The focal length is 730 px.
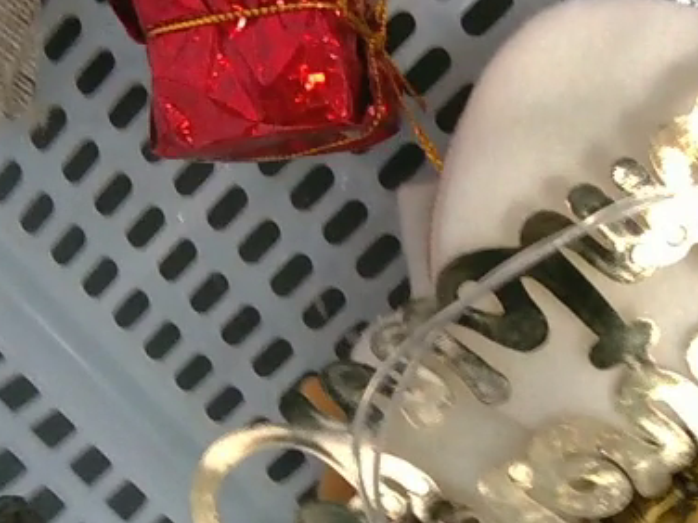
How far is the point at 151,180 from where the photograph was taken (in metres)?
0.169

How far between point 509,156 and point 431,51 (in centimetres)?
4.0

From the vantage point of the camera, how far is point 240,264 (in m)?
0.166

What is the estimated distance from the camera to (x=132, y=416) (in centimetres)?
17.6

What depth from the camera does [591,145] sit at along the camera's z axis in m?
0.117

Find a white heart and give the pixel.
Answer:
(548, 93)

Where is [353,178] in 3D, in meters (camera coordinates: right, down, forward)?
(0.001, -0.018, 0.158)

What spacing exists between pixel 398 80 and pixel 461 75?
1.3 cm

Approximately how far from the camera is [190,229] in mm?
168

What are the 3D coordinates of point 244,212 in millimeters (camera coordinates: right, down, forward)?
(-23, -11, 164)

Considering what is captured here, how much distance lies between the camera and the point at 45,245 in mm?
176

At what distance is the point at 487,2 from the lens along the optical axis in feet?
0.480

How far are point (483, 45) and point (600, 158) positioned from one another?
0.043 metres

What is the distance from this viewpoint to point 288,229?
162 mm

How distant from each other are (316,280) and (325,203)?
17 mm
